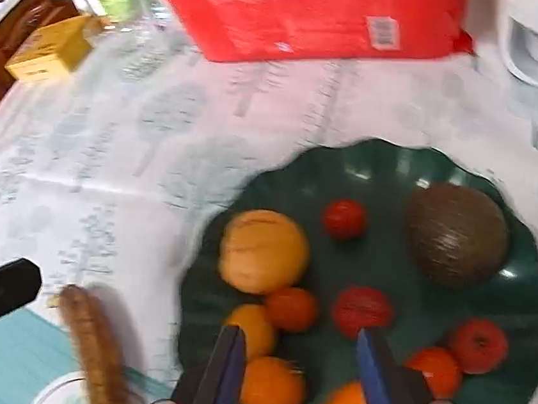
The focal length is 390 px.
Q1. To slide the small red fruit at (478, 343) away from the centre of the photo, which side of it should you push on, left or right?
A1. Left.

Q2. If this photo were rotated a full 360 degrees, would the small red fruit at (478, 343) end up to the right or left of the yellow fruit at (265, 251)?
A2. Right.

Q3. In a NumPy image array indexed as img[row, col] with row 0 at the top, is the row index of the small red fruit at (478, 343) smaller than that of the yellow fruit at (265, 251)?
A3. No.

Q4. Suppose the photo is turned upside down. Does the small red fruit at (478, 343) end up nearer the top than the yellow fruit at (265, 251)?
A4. Yes.

